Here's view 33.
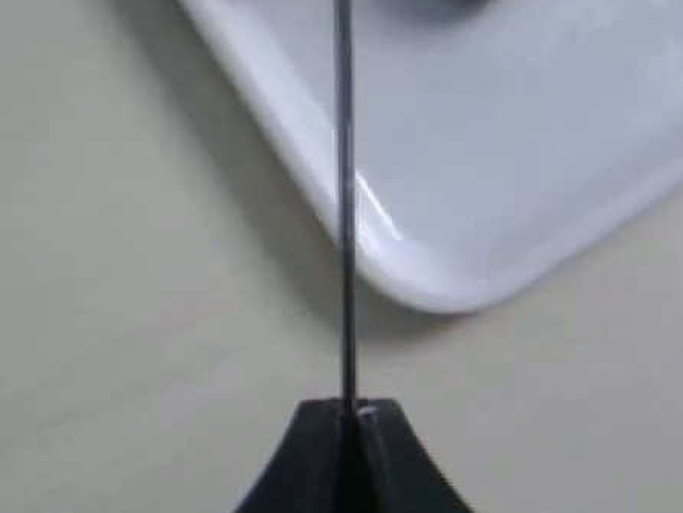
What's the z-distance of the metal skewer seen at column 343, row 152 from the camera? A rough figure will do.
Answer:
20 centimetres
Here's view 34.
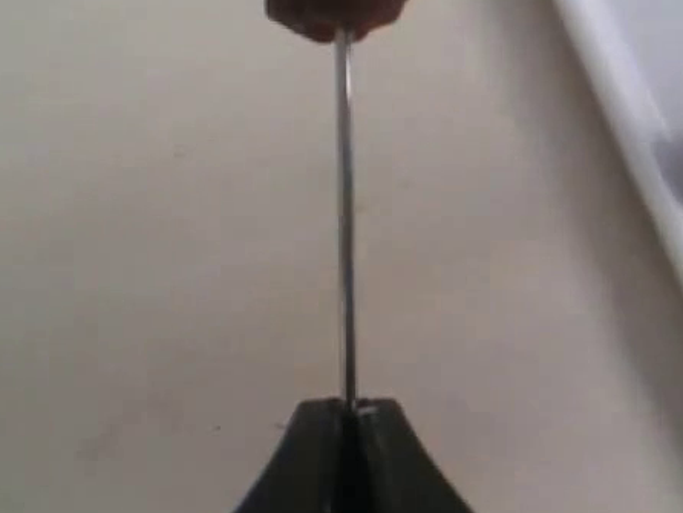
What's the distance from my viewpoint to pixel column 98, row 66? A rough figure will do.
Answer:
23 centimetres
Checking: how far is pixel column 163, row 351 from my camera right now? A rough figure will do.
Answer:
21 centimetres
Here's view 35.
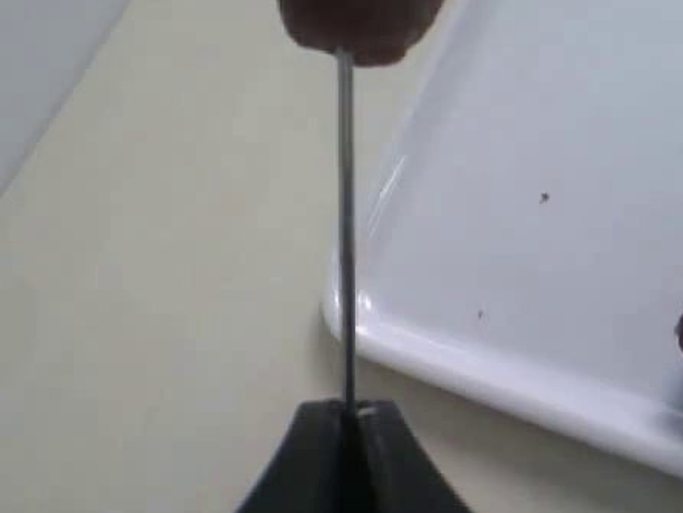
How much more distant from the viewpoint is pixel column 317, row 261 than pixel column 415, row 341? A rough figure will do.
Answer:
5 centimetres
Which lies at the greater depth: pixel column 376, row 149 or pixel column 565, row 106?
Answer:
pixel column 376, row 149
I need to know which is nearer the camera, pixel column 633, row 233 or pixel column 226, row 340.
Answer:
pixel column 633, row 233
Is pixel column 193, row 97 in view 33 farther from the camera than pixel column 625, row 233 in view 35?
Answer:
no
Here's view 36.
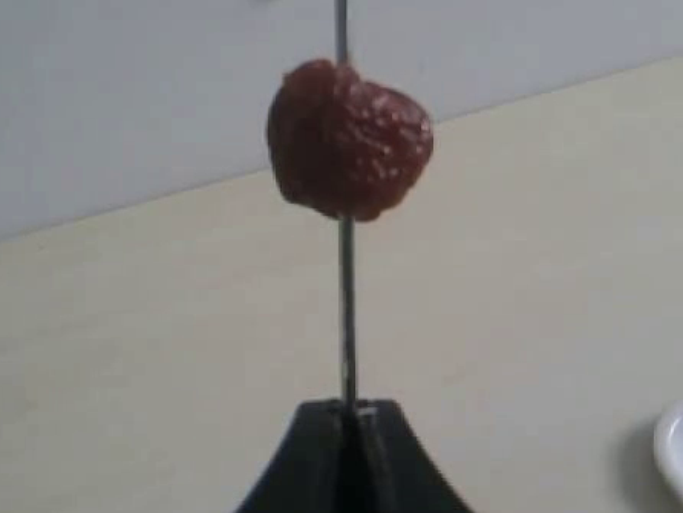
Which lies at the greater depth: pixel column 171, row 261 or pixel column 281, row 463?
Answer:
pixel column 171, row 261
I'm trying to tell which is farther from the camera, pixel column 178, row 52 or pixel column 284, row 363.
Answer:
pixel column 178, row 52
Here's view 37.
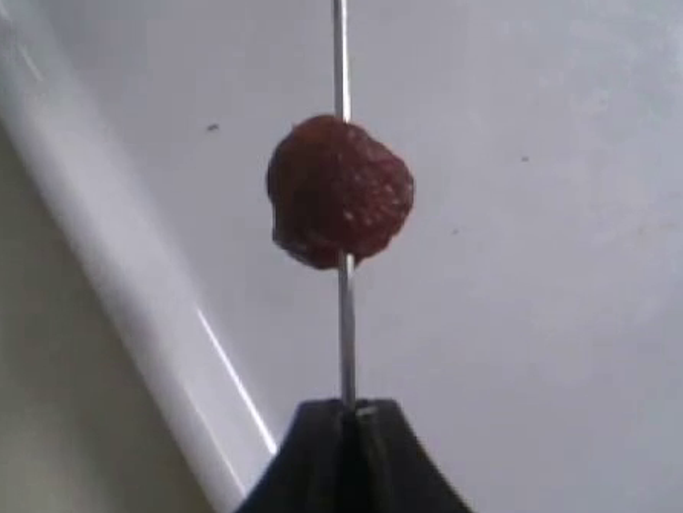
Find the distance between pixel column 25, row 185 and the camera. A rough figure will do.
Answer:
16 centimetres
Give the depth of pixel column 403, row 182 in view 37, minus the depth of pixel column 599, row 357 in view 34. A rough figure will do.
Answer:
-10 centimetres
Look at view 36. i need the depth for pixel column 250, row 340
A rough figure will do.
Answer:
40 centimetres
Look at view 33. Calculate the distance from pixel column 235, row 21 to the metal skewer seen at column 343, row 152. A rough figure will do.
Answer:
5 centimetres
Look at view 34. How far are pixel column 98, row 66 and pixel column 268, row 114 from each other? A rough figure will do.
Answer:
5 centimetres
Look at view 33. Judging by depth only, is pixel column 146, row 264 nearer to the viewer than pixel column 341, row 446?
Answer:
no
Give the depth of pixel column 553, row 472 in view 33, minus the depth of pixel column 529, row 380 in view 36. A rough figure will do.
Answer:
-16 centimetres
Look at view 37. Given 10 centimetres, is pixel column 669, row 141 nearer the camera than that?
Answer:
no
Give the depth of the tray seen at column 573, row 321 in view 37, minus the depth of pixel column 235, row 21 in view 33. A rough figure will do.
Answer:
-3 centimetres
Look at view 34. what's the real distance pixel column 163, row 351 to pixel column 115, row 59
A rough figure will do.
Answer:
9 centimetres
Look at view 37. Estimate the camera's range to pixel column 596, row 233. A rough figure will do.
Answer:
18 centimetres
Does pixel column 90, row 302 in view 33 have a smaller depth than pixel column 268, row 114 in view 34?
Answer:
yes
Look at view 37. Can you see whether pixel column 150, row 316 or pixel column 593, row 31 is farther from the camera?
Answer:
pixel column 593, row 31
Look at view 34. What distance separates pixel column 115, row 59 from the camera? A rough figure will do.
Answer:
23 centimetres
